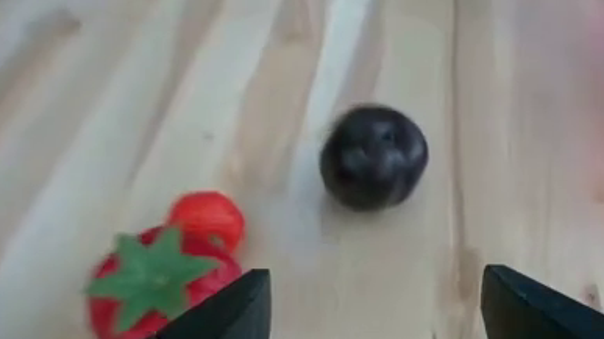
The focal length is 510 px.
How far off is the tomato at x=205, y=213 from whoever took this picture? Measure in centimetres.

about 24.6 centimetres

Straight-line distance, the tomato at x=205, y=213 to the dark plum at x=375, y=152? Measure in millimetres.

about 88 millimetres

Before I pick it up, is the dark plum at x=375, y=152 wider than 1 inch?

yes

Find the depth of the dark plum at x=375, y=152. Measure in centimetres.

about 25.5 centimetres

